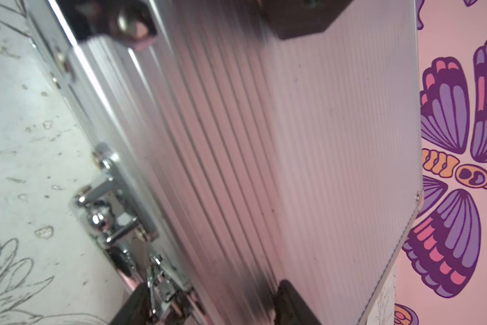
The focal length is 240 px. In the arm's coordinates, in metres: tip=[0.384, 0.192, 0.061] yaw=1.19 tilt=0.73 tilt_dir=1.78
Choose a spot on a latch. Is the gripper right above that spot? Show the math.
Latch: pixel (170, 293)
Spot straight below the gripper: (214, 296)
Error right in the picture ≈ -0.017 m
Error up in the picture ≈ 0.004 m
Picture right, in the arm's axes = (cos(yaw), sin(yaw)) = (cos(1.19), sin(1.19)) = (0.372, 0.928)
Picture up, in the arm's axes = (-sin(yaw), cos(yaw)) = (-0.928, 0.372)
Move = error right × picture right + error up × picture up = -0.017 × (0.372, 0.928) + 0.004 × (-0.928, 0.372) = (-0.010, -0.014) m
Target = tip + move = (0.384, 0.192) + (-0.010, -0.014) = (0.374, 0.178) m
Length of the move = √((-0.010)² + (-0.014)²) = 0.017 m
Lined up (within 0.02 m)? 0.017 < 0.02, so yes
